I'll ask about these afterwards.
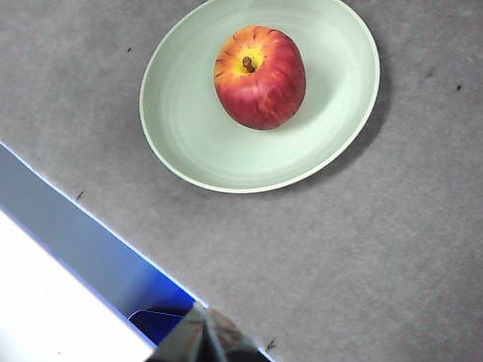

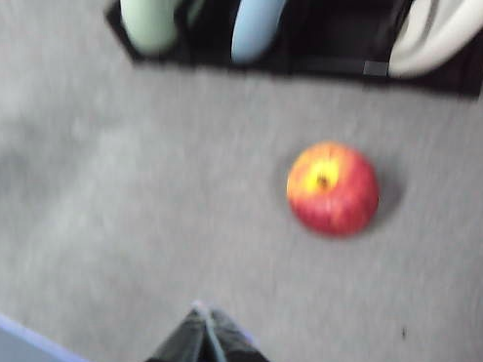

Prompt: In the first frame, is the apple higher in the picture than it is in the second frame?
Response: yes

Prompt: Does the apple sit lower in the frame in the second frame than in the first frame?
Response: yes

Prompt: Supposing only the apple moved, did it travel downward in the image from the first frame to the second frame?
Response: yes

